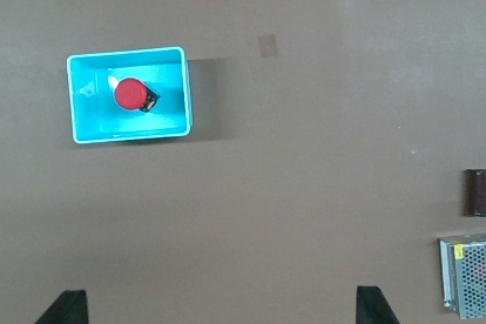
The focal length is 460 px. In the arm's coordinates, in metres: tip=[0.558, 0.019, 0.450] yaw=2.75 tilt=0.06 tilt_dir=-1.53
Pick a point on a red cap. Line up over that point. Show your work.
Red cap: pixel (130, 93)
Going straight down, the gripper lands at: (255, 162)
Offset right in the picture ≈ -0.145 m
Offset up in the picture ≈ 0.094 m
Picture right, in the arm's axes = (cos(yaw), sin(yaw)) = (cos(2.75), sin(2.75)) = (-0.924, 0.382)
Picture up, in the arm's axes = (-sin(yaw), cos(yaw)) = (-0.382, -0.924)
Move = offset right · picture right + offset up · picture up = -0.145 · (-0.924, 0.382) + 0.094 · (-0.382, -0.924) = (0.098, -0.142) m
New position = tip + move = (0.558, 0.019) + (0.098, -0.142) = (0.656, -0.123) m
Distance to move = √(0.098² + (-0.142)²) = 0.173 m
Lined up already (within 0.02 m)? 0.173 ≥ 0.02, so no
